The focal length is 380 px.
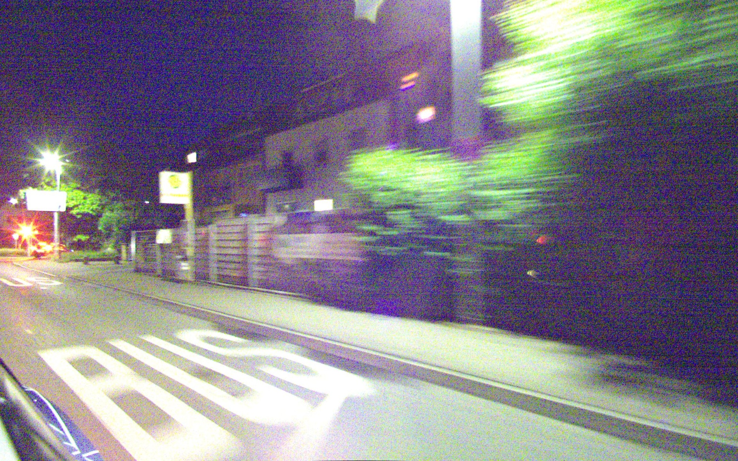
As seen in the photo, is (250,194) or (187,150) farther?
(187,150)

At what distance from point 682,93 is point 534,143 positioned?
196 centimetres

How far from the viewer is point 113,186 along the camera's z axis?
2898 centimetres

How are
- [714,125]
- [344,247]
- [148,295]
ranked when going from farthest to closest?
1. [148,295]
2. [344,247]
3. [714,125]

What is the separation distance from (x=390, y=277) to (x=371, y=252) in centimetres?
70

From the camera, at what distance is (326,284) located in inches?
321

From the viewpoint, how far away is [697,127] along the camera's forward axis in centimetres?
390

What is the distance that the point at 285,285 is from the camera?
9105mm

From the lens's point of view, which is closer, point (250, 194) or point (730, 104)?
point (730, 104)

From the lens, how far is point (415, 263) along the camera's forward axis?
6.49 m

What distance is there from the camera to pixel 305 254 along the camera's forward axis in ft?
28.1

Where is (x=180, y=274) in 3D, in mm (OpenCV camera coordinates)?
(-5552, 1341, 11665)

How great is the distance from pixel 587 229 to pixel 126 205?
31.7m

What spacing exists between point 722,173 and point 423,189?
11.8ft

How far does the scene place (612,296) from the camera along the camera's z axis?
4697 millimetres

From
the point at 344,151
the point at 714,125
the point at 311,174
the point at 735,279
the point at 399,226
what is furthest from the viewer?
the point at 311,174

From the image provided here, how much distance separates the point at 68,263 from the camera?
23.4 meters

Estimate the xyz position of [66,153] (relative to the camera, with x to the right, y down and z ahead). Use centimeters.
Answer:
(-2133, -531, 2753)

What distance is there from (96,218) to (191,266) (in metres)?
20.7

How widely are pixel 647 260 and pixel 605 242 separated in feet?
1.56

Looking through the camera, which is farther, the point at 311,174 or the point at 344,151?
the point at 311,174

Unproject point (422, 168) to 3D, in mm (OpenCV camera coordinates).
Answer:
(1039, -1046, 6741)

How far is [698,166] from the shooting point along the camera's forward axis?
4.14 m
